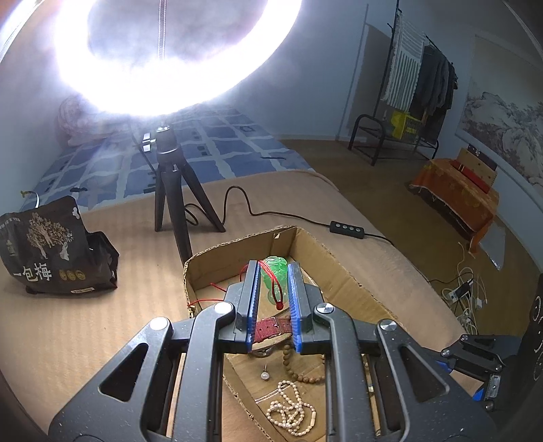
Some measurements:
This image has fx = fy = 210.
The depth at the spot at <304, 337> is 6.7 cm.
The spot at <202, 322> is at a depth of 6.8 cm.
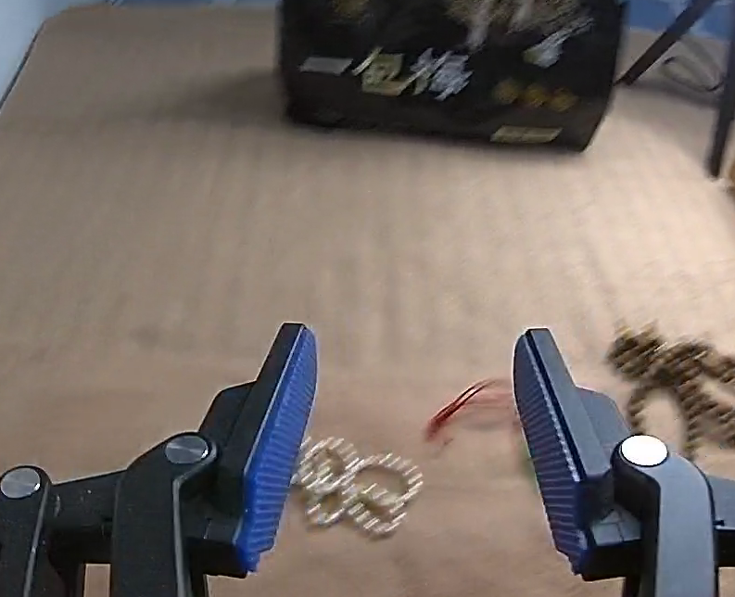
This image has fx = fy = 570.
The depth at the spot at <689, 277> is 32.8 cm.
The spot at <694, 293> is at a depth of 32.1 cm.
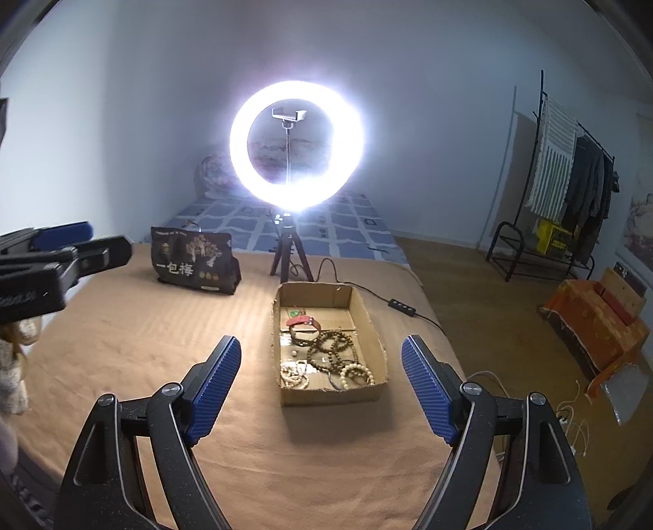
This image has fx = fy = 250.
The depth at the spot at <196, 378> is 8.3 cm.
The spot at <380, 122> is at a depth of 146.0 cm.
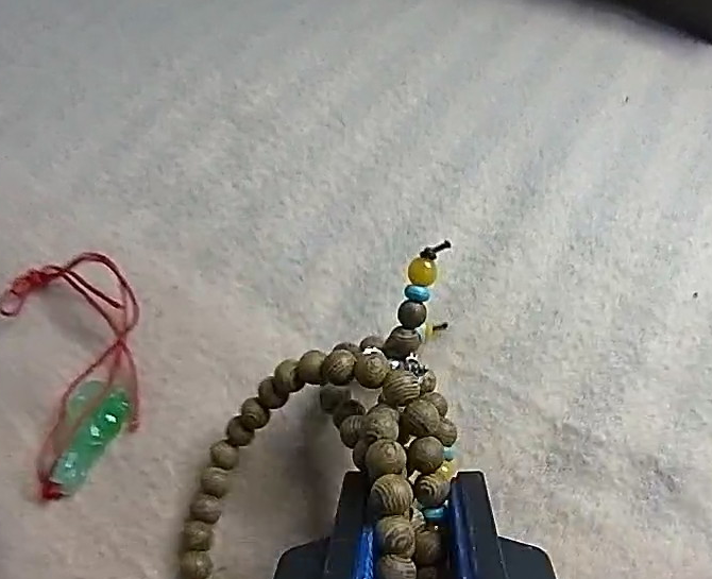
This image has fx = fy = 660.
The depth at the spot at <594, 512> is 12.5 cm.
The spot at <283, 47> is at a depth of 22.8 cm.
